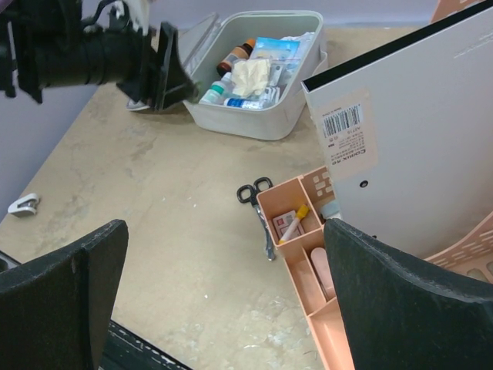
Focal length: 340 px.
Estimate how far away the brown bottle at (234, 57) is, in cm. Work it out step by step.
Real span ≈ 10.3 cm
Edges: (217, 71), (255, 42)
Span in the image = √((255 - 217)² + (71 - 42)²) = 48 px
Distance from the camera = focal length × real span / span in the image = 340 × 10.3 / 48 = 73.0 cm
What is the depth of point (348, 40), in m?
0.673
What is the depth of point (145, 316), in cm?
53.5
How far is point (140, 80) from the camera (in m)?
0.384
